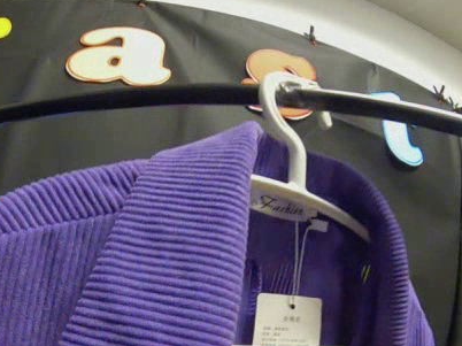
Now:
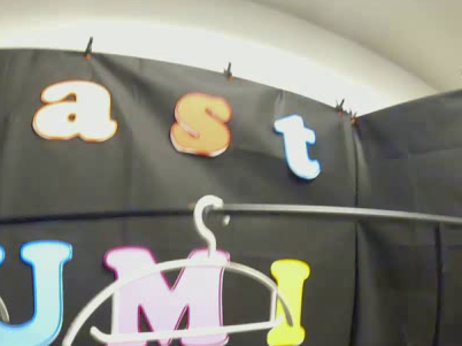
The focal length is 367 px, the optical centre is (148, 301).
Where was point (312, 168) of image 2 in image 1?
[413, 154]
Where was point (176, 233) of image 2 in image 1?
hidden
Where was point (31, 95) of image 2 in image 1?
[69, 38]
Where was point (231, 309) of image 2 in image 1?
hidden
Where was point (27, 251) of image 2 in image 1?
hidden
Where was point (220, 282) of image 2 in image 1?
hidden
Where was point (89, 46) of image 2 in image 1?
out of view
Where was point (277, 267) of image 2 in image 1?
hidden
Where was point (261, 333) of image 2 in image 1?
out of view
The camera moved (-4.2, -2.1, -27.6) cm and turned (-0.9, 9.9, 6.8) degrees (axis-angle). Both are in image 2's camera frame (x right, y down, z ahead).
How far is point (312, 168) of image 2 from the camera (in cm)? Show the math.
Match in image 1: (413, 154)
Lens distortion: too large to triangulate
Estimated depth ≈ 111.7 cm
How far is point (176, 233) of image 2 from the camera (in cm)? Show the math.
Match in image 1: hidden, so can't triangulate
Estimated depth ≈ 96.8 cm
